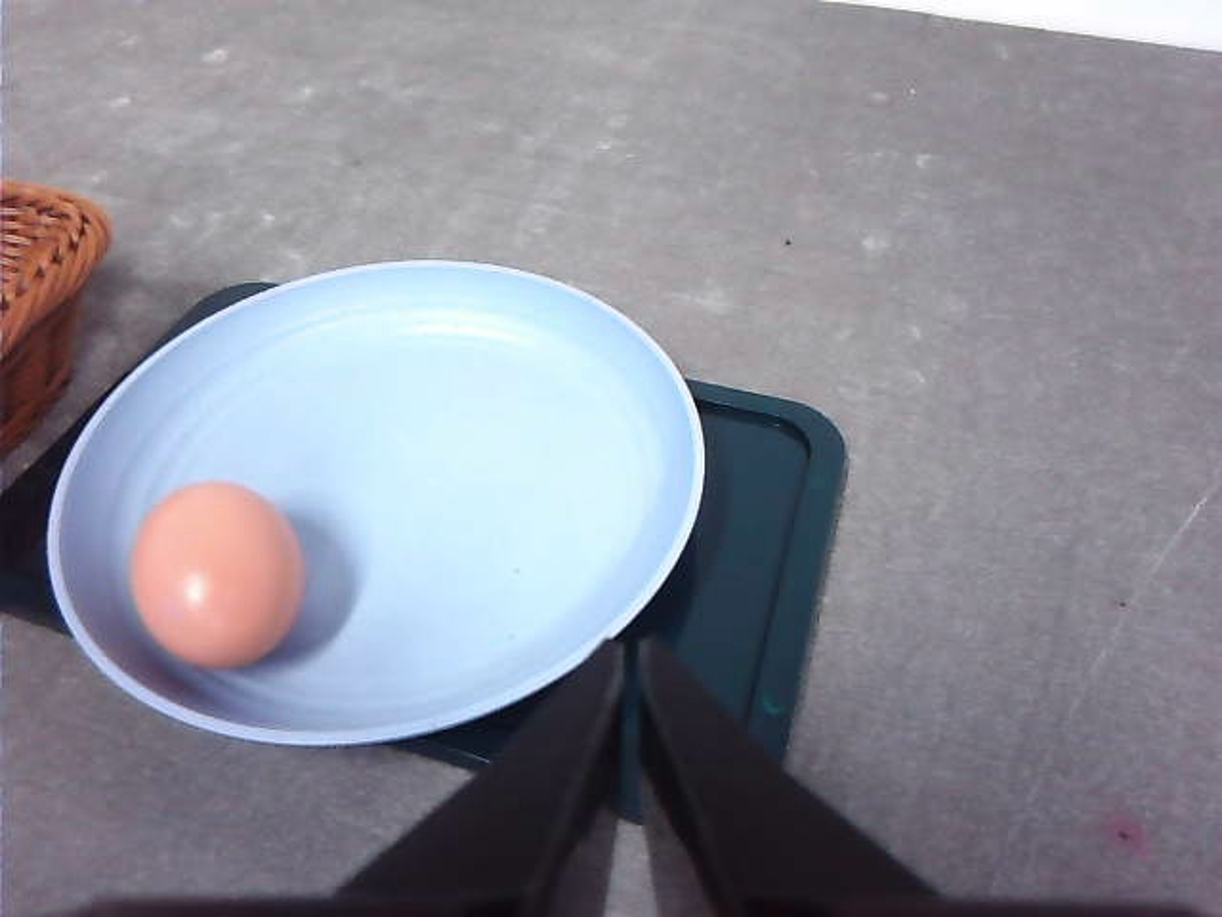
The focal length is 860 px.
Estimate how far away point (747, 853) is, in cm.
7.1
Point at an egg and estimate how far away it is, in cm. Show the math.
Location: (218, 568)
Edge pixels: (217, 482), (217, 665)
Size in the image = 665 − 482 = 183 px
True size ≈ 5.2 cm
Distance = focal length × true size ÷ size in the image = 860 × 5.2 ÷ 183 = 24.4 cm
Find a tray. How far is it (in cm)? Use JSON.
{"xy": [732, 610], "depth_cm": 26.8}
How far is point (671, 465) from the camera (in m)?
0.282
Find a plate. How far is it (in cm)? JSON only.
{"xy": [472, 440], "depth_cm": 31.0}
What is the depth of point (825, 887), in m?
0.067
